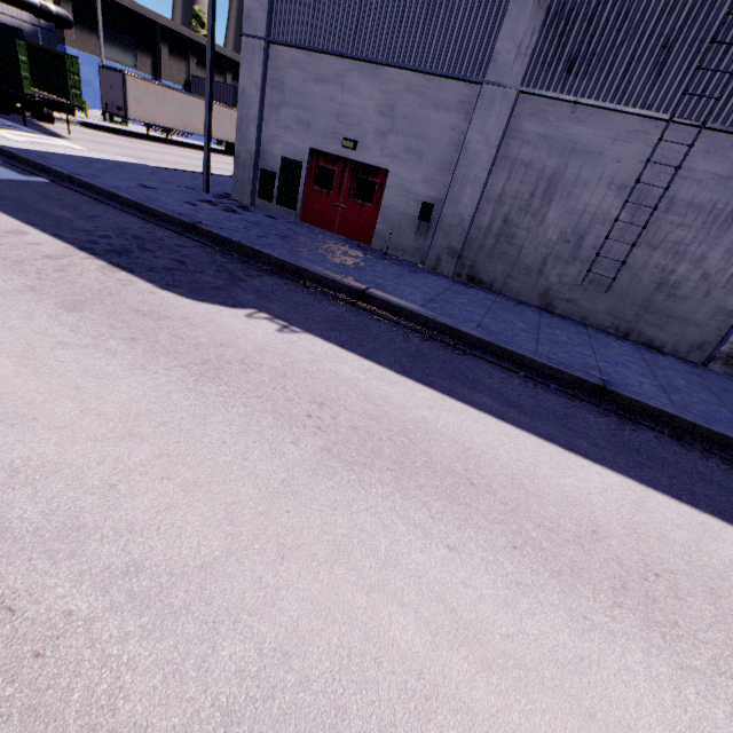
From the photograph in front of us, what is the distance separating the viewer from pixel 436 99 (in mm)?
10211

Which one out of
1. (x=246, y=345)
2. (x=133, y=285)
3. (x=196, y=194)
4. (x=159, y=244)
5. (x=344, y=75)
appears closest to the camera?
(x=246, y=345)

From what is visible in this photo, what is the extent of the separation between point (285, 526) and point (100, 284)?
206 inches

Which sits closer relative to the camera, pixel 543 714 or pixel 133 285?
pixel 543 714

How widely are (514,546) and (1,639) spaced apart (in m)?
3.60

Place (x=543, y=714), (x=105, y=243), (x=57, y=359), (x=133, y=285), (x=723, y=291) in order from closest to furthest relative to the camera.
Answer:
1. (x=543, y=714)
2. (x=57, y=359)
3. (x=133, y=285)
4. (x=105, y=243)
5. (x=723, y=291)

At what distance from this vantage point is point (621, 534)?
3.83 metres

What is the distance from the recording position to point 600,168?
30.3 ft

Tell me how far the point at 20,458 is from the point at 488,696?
12.5 feet

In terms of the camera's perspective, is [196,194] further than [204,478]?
Yes

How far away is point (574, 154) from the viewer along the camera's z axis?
30.7 ft

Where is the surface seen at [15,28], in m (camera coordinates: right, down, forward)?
(-23.30, -22.47, 24.33)

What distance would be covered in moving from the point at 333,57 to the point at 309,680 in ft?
46.5

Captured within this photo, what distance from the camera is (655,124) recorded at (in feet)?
28.0

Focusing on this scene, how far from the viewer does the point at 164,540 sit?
263 centimetres

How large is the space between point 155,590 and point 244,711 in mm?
900

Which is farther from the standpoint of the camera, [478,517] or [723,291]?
[723,291]

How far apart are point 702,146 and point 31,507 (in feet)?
42.8

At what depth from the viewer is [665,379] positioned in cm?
786

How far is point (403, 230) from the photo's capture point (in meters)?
11.9

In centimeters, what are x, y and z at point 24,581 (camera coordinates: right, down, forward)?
(-207, 130, 222)

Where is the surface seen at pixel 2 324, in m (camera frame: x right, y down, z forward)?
(-4.28, -0.49, 4.32)

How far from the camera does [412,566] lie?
115 inches
